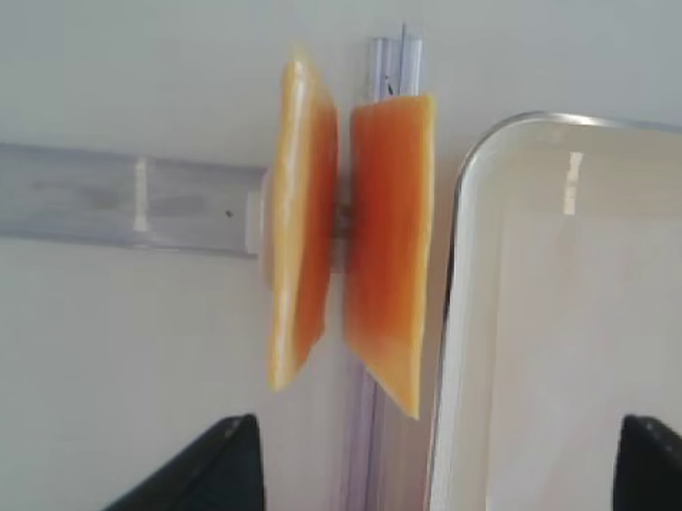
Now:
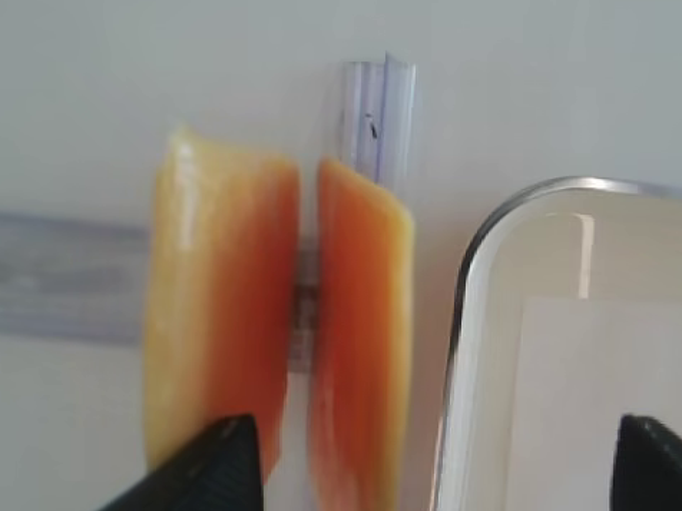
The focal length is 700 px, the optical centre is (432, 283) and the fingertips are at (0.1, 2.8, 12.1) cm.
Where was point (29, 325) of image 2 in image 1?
[127, 242]
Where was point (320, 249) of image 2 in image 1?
[353, 175]
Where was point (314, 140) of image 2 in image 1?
[347, 95]
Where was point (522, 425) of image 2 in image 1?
[509, 314]
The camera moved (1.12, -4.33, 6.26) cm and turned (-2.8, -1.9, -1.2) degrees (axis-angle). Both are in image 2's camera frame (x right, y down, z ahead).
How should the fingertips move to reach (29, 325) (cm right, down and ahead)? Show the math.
Match in image 1: (127, 242)
Lens distortion: small
With the camera's turn undone = (127, 242) rotated by (2.8, 1.9, 1.2) degrees = (154, 202)
Disparity in x = 154 − 29 = 125 px
Pixels from centre = 154 − 432 = -278 px
Depth = (focal length × move right − pixels from centre × move ahead) ÷ disparity = (700 × 1.12 − (-278) × 6.26) ÷ 125 = (784 − (-1740.28)) ÷ 125 = 2524.28 ÷ 125 = 20.2 cm
Right of the camera = (x − centre x) × depth ÷ focal length = (29 − 432) × 20.2 ÷ 700 = -11.6 cm
Down from the camera = (y − centre y) × depth ÷ focal length = (325 − 283) × 20.2 ÷ 700 = 1.2 cm
Offset = (right, down, depth) − fingertips = (-11.6, 1.2, 20.2) − (0.1, 2.8, 12.1) = (-11.7, -1.6, 8.1) cm
Between the fingers? no
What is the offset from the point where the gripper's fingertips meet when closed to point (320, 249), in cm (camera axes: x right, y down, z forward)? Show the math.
Match in image 1: (353, 175)
Lens distortion: small
With the camera's turn undone = (353, 175) rotated by (2.8, 1.9, 1.2) degrees = (378, 139)
Disparity in y = 139 − 249 = -110 px
Pixels from centre = 139 − 283 = -144 px
Depth = (focal length × move down − pixels from centre × move ahead) ÷ disparity = (700 × (-4.33) − (-144) × 6.26) ÷ (-110) = (-3031 − (-901.44)) ÷ (-110) = -2129.56 ÷ (-110) = 19.4 cm
Right of the camera = (x − centre x) × depth ÷ focal length = (320 − 432) × 19.4 ÷ 700 = -3.1 cm
Down from the camera = (y − centre y) × depth ÷ focal length = (249 − 283) × 19.4 ÷ 700 = -0.9 cm
Offset = (right, down, depth) − fingertips = (-3.1, -0.9, 19.4) − (0.1, 2.8, 12.1) = (-3.2, -3.7, 7.3) cm
Between the fingers? no
